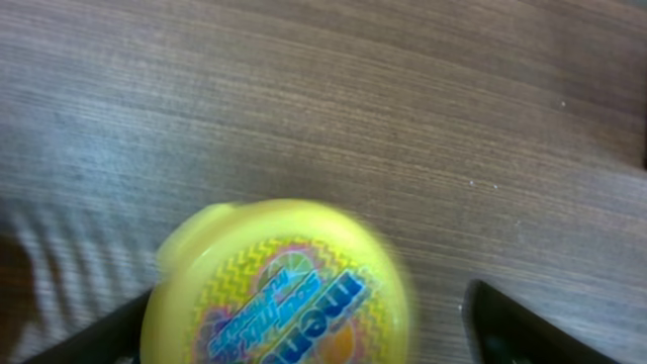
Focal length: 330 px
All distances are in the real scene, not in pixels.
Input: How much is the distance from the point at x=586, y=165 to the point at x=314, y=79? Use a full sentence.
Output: The segment joining the point at x=586, y=165 and the point at x=314, y=79 has a length of 177 mm.
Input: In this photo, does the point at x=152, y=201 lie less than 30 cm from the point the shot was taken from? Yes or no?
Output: Yes.
